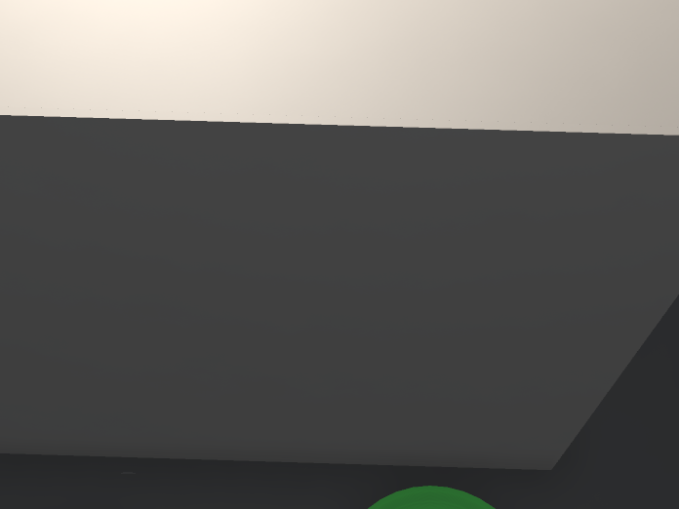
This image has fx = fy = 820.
| measured depth of the spot at pixel x=426, y=214 (mm) | 355 |
| depth offset the spot at pixel x=430, y=264 relative to the spot at pixel x=440, y=122 (mm) | 83 |
| depth reading for the spot at pixel x=74, y=437 (mm) | 625 |
| lens-to-spot at pixel x=154, y=417 distance (mm) | 583 |
| farthest of the spot at pixel x=294, y=95 and the spot at pixel x=418, y=490 | spot at pixel x=418, y=490 |
| the spot at pixel x=294, y=95 ↔ the spot at pixel x=430, y=264 distance (mm) | 117 |
